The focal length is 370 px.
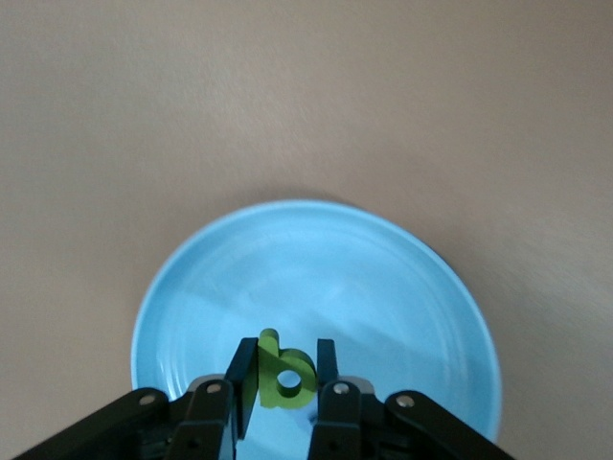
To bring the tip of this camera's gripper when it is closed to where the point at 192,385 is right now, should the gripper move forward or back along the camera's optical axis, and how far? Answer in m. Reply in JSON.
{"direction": "back", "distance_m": 0.036}

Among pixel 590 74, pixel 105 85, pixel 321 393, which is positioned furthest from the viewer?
pixel 105 85

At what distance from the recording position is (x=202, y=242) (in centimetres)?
20.0

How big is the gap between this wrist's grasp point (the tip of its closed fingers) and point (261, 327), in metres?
0.057

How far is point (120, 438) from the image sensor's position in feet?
0.315

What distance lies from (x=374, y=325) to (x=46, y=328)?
0.215 metres

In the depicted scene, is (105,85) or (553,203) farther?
(105,85)

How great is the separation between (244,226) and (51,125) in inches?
5.64

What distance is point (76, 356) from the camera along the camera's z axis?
0.245 meters

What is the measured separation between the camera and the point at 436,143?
0.651 ft

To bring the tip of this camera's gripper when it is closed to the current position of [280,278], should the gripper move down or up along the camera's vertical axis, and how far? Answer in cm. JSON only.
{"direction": "up", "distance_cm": 3.7}

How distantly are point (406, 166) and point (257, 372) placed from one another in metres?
0.130

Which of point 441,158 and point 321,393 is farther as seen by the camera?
point 441,158

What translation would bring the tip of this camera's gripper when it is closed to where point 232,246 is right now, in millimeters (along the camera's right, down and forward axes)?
(-32, -55, 41)

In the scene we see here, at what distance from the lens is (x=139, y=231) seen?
228 mm

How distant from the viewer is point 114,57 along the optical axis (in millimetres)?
217

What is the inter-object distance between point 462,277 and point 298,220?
0.314 feet

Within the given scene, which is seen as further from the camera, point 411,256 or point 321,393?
point 411,256

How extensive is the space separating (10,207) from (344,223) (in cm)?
21.7

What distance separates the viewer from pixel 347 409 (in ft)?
0.348

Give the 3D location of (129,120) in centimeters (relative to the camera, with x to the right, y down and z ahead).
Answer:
(-10.8, -6.8, 22.1)

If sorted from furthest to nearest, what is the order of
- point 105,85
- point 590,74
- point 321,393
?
1. point 105,85
2. point 590,74
3. point 321,393

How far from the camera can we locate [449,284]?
18.4 centimetres

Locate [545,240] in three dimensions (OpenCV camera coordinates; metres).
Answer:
(0.126, 0.003, 0.197)

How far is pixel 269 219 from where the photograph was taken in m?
0.199

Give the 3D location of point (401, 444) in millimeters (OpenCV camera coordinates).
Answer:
(26, 60, 105)

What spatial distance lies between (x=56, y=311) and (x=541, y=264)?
297 millimetres
